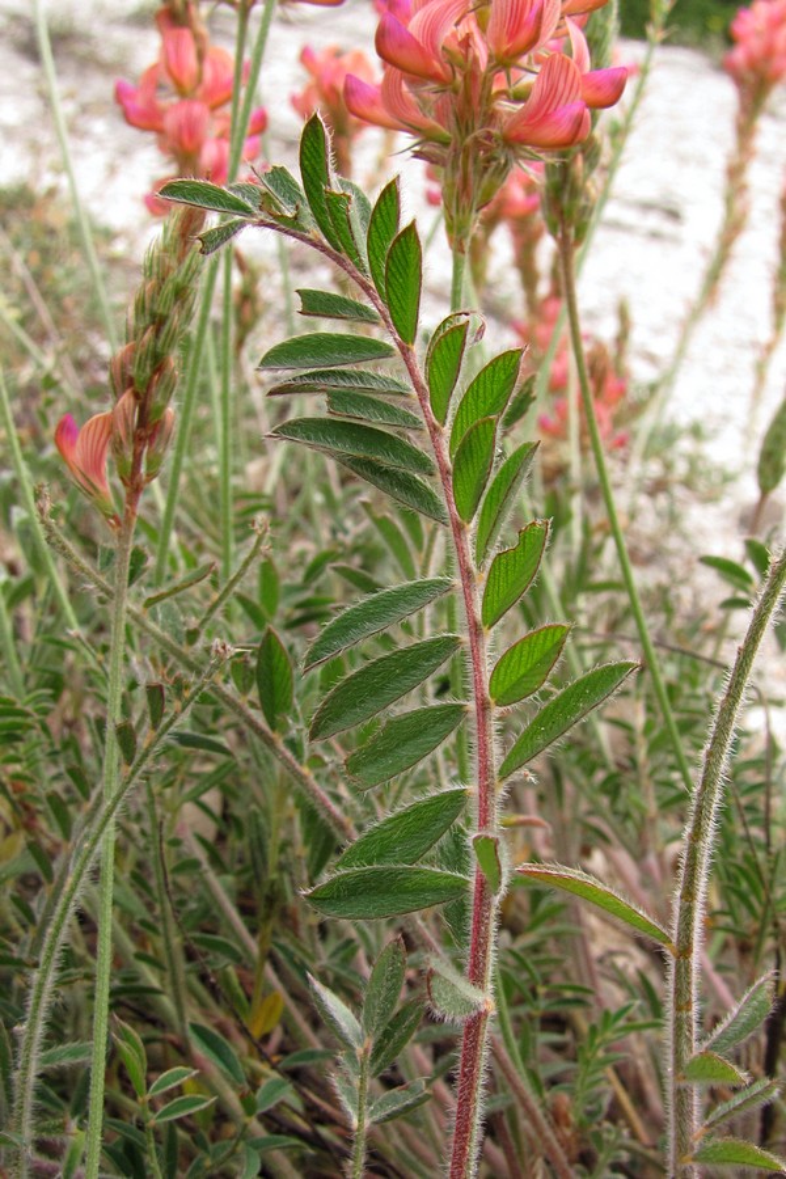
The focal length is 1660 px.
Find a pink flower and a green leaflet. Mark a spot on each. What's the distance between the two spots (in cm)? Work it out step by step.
Pink flower: at (88, 456), depth ≈ 18.7 cm
Green leaflet: at (355, 442), depth ≈ 17.7 cm
Gap across the image ≈ 3.0 cm
Depth gap = 18.7 - 17.7 = 1.0 cm
Total distance = √(gap across the image² + depth gap²) = √(3.0² + 1.0²) = 3.2 cm
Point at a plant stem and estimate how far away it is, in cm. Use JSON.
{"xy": [609, 501], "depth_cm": 24.7}
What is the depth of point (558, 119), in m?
0.197
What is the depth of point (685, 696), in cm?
30.0
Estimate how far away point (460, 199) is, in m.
0.203
